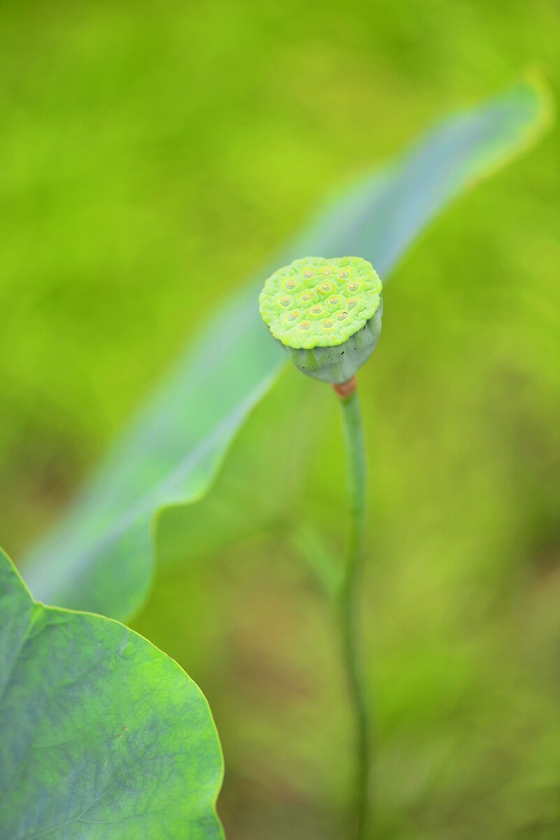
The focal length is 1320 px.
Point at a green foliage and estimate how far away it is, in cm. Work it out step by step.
Position in the image: (252, 364)
Endpoints: (42, 595), (524, 82)
Apparent span = √((524 - 42)² + (595 - 82)²) = 704 px
Actual span ≈ 52.3 cm
Distance from the camera = focal length × actual span / apparent span = 1320 × 52.3 / 704 = 98.1 cm
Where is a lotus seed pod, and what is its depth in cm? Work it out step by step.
Position in the image: (324, 314)
Endpoints: (299, 260), (353, 374)
Apparent span = √((353 - 299)² + (374 - 260)²) = 126 px
Actual span ≈ 6.6 cm
Distance from the camera = focal length × actual span / apparent span = 1320 × 6.6 / 126 = 69.1 cm
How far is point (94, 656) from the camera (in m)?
0.726
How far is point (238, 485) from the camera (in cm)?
93.6
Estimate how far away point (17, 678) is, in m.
0.750
